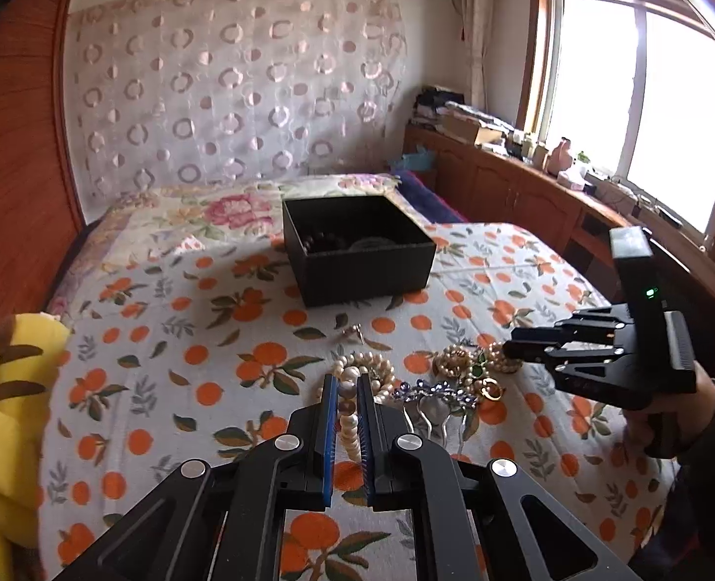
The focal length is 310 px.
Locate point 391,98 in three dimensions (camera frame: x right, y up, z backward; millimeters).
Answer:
(256, 1413, -1913)

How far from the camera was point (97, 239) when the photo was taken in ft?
2.41

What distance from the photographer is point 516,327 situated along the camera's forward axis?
263 millimetres

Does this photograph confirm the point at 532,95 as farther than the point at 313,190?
Yes

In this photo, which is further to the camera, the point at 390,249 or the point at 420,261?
the point at 420,261

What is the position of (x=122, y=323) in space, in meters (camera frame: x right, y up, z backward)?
(-0.229, -0.029, -0.232)

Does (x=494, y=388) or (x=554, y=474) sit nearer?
(x=554, y=474)

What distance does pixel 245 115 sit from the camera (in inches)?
64.97

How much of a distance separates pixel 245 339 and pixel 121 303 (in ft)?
0.52

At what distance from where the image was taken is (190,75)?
1.33 metres

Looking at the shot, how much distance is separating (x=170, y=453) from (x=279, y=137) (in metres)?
2.09

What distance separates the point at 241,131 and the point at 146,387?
1.99m

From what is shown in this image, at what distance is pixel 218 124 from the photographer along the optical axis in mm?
1613

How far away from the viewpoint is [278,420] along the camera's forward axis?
0.610ft

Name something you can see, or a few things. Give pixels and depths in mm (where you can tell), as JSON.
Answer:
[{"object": "yellow plush toy", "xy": [6, 416]}, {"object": "black open box", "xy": [358, 263], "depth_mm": 262}, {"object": "long pearl necklace", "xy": [348, 419]}, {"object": "wooden cabinet", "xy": [521, 194], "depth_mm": 1354}]

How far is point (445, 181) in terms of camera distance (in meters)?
1.89

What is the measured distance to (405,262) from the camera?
28.0cm

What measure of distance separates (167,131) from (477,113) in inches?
76.92
